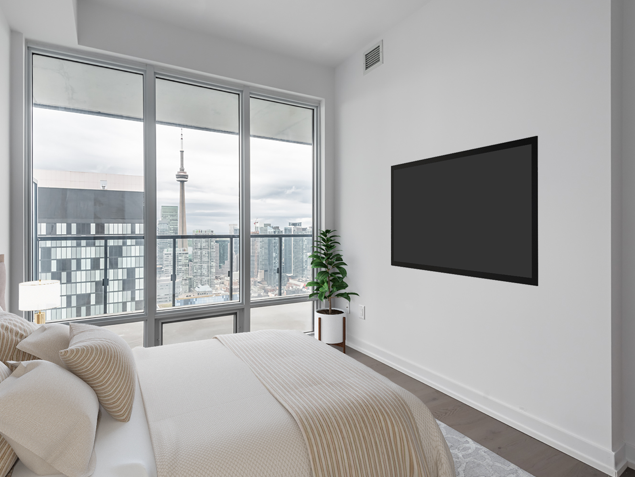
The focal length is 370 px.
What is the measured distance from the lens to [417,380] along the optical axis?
3146mm

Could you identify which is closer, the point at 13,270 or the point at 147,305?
the point at 13,270

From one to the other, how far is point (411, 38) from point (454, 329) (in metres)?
2.43

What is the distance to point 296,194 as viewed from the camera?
408cm

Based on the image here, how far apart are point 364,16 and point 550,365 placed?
2.99 metres

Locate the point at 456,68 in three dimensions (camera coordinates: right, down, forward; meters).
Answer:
(1.03, -1.27, 2.79)

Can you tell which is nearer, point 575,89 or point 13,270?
point 575,89

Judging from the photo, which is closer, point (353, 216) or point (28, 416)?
point (28, 416)

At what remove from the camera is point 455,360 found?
2.86 meters

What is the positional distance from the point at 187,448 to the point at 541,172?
236 cm

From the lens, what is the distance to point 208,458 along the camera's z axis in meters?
1.24

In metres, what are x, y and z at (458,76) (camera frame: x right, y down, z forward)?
(1.04, -1.20, 2.77)

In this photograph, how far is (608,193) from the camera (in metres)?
2.00

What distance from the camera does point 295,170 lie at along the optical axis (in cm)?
407

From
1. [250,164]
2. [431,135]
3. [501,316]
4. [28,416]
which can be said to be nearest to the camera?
[28,416]

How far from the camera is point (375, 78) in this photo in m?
3.56

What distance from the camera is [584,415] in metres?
2.13

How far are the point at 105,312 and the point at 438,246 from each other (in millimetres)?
2827

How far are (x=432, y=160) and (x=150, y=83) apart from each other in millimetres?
2511

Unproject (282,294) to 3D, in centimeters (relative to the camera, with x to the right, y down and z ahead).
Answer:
(-39, 61, 398)

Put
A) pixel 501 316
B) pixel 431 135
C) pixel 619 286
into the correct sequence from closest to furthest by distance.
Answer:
1. pixel 619 286
2. pixel 501 316
3. pixel 431 135

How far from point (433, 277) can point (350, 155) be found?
1586 mm

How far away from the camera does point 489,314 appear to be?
2.61 m
